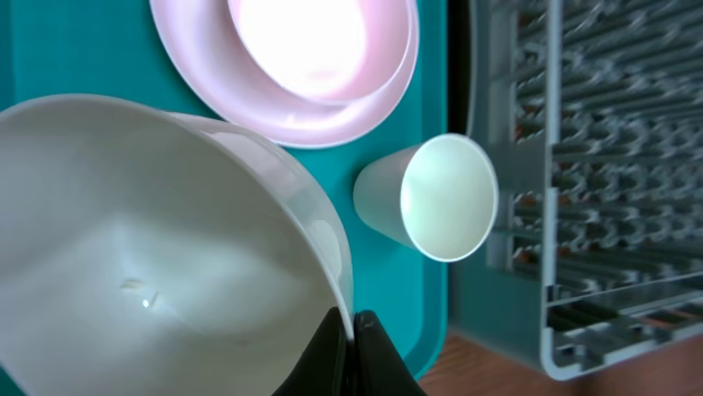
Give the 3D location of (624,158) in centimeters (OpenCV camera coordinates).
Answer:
(29.7, -4.4, 38.6)

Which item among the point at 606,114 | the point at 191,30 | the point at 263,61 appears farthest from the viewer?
the point at 606,114

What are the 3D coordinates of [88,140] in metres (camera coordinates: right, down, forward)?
(-0.075, -0.017, 0.100)

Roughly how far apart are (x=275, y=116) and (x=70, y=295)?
0.161 meters

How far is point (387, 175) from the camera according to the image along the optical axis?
22.6cm

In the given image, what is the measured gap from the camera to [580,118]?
1.196 feet

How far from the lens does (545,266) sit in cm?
23.7

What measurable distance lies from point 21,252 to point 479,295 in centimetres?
27.6

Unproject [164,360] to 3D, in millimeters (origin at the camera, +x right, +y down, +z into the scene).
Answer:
(-65, 55, 122)

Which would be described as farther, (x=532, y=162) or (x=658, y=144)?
(x=658, y=144)

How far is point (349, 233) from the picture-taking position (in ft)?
0.925

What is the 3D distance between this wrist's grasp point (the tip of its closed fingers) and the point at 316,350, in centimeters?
2.7

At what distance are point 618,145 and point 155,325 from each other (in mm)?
470

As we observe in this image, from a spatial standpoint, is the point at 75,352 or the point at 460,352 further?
the point at 460,352

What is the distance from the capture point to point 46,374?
0.108 metres

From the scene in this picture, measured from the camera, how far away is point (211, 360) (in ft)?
0.406

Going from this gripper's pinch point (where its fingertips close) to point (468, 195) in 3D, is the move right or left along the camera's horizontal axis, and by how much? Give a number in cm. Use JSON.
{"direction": "right", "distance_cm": 8.0}

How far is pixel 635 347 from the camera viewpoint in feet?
0.928

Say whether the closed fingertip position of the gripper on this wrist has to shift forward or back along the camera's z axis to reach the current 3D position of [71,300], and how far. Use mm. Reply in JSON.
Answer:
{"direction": "forward", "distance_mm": 20}

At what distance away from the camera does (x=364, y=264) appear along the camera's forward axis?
0.288m

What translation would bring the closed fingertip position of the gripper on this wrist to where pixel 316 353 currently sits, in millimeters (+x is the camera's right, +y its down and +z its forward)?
(-6, -4, -27)

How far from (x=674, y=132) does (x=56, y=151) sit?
56.4 cm

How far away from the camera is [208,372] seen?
0.402 ft

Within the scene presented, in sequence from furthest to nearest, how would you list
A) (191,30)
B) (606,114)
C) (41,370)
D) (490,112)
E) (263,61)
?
(606,114) > (490,112) > (263,61) > (191,30) > (41,370)

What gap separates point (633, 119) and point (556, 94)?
0.784 ft

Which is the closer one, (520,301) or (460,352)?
(520,301)

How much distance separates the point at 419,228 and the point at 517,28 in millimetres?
163
